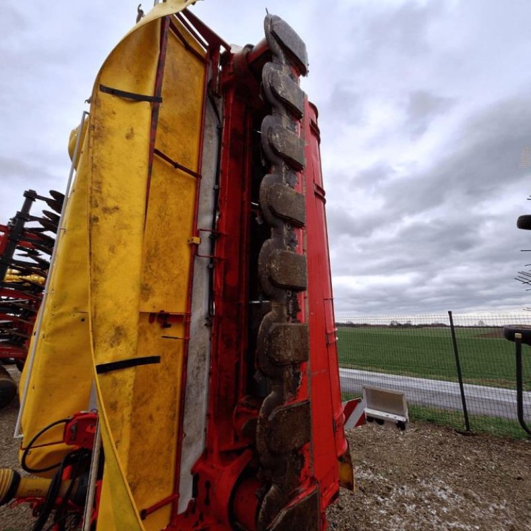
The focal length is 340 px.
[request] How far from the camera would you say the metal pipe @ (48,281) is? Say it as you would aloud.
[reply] two hundred twelve centimetres
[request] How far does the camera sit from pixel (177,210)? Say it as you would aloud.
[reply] one hundred ninety-five centimetres
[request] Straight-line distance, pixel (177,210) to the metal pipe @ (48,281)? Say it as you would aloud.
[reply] ninety-five centimetres
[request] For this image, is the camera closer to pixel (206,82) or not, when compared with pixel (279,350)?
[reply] no
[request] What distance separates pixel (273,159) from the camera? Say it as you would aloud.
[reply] one hundred fifty-six centimetres
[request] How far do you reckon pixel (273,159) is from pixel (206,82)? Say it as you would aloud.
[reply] one hundred centimetres
